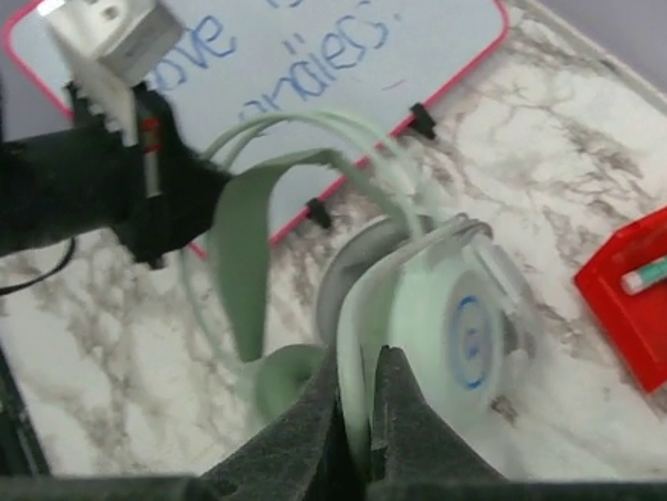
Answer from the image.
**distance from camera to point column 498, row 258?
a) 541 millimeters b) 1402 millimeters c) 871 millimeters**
a) 541 millimeters

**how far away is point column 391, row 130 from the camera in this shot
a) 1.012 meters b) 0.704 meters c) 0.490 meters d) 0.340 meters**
b) 0.704 meters

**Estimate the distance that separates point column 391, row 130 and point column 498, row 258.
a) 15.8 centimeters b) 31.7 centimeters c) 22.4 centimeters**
c) 22.4 centimeters

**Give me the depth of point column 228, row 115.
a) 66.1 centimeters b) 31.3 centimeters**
a) 66.1 centimeters

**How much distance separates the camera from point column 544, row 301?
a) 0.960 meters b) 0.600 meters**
b) 0.600 meters

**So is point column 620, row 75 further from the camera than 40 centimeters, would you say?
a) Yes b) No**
a) Yes

